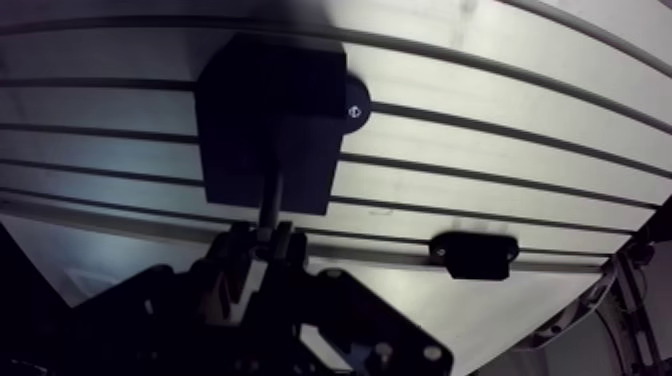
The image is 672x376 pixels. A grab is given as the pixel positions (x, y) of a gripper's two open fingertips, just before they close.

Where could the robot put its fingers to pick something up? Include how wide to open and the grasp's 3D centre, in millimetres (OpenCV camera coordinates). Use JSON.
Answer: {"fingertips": [[442, 265], [512, 257]], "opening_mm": 77, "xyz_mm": [150, 65, 371]}

